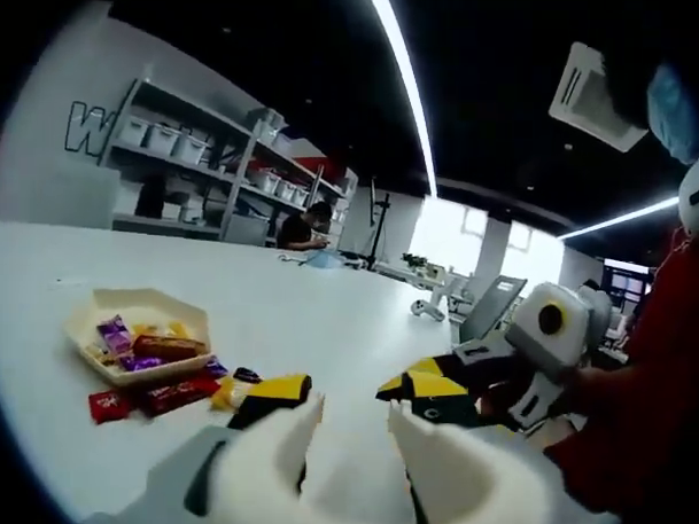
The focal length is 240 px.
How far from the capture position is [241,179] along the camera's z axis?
7.440 ft

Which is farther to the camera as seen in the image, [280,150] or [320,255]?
[280,150]

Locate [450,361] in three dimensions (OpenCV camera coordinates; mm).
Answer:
(82, 81, 173)

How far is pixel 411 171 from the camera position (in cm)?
473.8

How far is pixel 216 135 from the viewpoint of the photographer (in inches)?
88.59

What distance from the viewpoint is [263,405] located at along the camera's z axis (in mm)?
77

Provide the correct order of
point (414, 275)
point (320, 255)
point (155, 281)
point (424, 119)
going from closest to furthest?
point (155, 281) → point (320, 255) → point (424, 119) → point (414, 275)

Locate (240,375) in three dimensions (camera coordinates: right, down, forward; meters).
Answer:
(-0.120, 0.123, 0.225)

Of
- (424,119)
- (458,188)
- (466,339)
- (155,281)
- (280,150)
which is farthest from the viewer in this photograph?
(458,188)

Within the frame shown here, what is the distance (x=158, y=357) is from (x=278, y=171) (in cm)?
369.6

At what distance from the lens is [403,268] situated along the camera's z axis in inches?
144.22

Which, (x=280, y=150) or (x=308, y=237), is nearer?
(x=308, y=237)

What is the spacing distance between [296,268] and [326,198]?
11.913 ft

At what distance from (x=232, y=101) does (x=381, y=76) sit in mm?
1872

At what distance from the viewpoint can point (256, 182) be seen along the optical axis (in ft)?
8.894

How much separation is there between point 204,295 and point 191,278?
113 mm

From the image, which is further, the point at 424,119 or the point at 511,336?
the point at 424,119

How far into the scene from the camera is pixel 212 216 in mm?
2667

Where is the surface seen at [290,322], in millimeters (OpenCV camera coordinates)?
(-114, 118, 453)

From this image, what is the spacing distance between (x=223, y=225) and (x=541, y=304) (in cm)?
259.6

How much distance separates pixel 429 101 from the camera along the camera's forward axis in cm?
232.5

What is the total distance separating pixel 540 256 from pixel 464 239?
1.927 m

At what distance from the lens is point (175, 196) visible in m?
2.034
